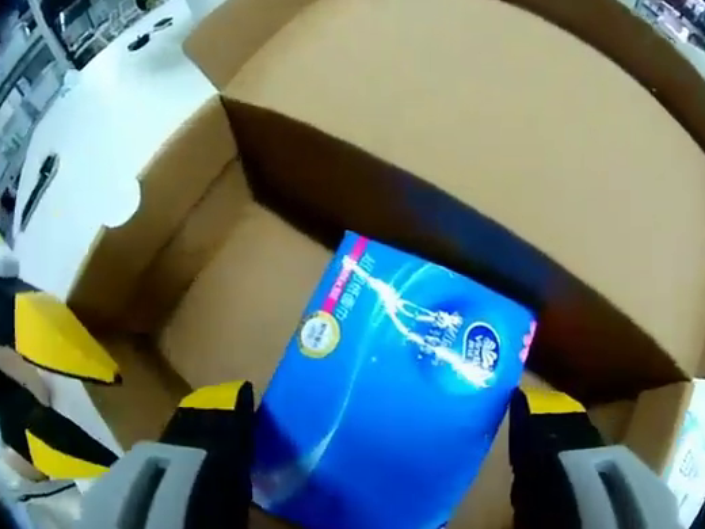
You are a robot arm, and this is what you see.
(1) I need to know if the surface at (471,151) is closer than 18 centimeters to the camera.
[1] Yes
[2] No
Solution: 1
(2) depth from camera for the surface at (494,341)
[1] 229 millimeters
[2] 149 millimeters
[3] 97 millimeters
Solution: 3
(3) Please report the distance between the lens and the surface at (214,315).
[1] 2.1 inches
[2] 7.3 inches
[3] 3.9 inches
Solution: 2
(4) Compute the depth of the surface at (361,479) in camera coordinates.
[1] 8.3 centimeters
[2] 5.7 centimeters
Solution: 1
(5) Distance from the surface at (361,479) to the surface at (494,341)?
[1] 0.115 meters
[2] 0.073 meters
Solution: 2
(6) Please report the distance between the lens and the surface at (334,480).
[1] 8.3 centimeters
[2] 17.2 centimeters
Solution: 1
